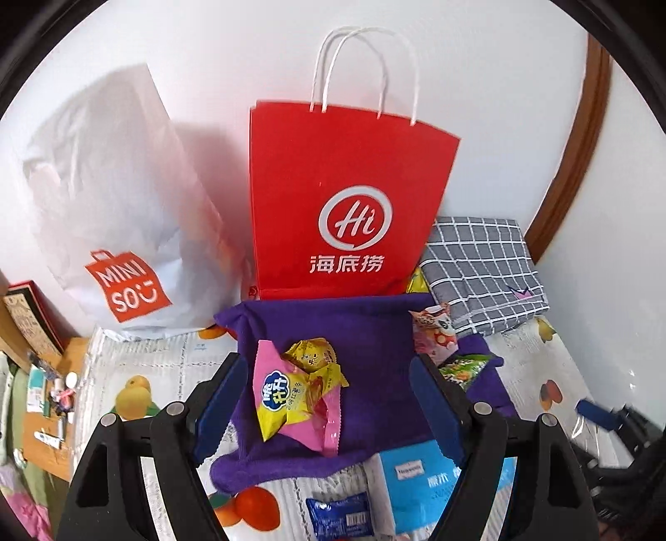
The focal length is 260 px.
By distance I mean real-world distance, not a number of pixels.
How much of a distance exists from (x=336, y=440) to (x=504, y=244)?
50.6 centimetres

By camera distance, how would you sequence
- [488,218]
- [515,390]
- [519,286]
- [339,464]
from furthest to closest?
[488,218]
[519,286]
[515,390]
[339,464]

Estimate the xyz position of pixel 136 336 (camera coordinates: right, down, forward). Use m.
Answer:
(-0.265, 0.065, 0.277)

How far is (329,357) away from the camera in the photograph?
0.927 ft

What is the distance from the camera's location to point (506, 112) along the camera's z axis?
11.42 inches

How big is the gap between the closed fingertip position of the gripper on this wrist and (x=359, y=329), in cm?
22.6

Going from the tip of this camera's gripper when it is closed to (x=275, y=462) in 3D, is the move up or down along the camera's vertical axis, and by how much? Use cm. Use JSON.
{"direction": "down", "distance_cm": 12.3}

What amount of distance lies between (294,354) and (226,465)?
135 millimetres

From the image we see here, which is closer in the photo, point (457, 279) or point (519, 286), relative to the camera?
point (457, 279)

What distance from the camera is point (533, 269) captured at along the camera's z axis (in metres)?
0.46

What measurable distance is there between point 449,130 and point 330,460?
46.7 centimetres

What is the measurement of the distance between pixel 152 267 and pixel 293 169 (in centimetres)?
17.0

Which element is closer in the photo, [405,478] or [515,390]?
[405,478]

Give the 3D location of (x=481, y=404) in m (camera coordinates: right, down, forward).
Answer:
(0.052, 0.040, 0.070)

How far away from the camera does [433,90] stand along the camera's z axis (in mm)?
261

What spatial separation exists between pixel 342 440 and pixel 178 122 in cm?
42.1

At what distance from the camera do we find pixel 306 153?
20.9cm

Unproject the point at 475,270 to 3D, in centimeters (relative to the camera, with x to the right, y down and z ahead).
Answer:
(26.2, -3.3, 40.5)

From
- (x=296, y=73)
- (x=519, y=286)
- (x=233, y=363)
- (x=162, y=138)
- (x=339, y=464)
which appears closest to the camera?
(x=233, y=363)

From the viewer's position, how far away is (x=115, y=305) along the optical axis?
0.23 meters

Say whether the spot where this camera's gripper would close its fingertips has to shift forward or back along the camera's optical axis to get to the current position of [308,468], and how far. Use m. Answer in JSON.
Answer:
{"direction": "forward", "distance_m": 0.065}

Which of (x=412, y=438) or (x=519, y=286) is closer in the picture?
(x=412, y=438)

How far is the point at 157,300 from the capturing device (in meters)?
0.24

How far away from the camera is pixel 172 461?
0.155ft

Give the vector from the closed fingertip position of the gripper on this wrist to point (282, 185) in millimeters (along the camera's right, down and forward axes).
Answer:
(-44, -133, 97)

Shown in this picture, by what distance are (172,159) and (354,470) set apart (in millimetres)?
358

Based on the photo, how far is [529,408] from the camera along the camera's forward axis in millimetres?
275
